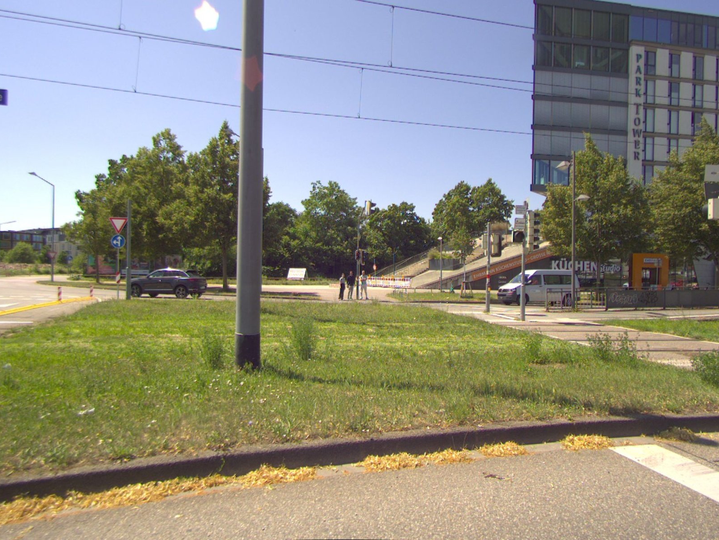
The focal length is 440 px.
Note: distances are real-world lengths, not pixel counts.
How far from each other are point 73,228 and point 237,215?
20.1m

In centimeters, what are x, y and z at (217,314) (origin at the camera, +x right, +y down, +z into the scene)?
(-412, 123, 1272)

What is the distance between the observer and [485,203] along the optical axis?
7690cm

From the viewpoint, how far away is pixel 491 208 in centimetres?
7505

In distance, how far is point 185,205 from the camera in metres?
32.6

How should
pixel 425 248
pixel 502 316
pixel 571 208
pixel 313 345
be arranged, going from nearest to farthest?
pixel 313 345
pixel 502 316
pixel 571 208
pixel 425 248

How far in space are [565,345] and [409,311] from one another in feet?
22.0

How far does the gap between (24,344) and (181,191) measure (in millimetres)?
33855

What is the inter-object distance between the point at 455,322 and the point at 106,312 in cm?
993

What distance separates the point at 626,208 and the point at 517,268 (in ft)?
54.3

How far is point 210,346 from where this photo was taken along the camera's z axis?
23.7ft

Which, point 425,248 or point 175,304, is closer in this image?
point 175,304

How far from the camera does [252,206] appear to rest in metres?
34.3

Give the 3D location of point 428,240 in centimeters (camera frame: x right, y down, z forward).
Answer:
(1196, -486, 7746)

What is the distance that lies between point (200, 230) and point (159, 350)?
2572cm

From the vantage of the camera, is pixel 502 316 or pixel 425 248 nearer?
pixel 502 316

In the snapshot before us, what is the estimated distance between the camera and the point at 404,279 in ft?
152

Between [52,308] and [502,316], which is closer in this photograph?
[52,308]

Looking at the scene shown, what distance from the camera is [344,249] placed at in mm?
68494

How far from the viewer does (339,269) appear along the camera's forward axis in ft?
253

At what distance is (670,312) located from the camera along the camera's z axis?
59.7 ft

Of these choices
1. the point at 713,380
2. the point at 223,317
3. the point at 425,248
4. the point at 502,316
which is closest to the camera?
the point at 713,380

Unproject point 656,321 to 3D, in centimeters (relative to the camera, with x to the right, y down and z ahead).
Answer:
(1008, 168, 1535)
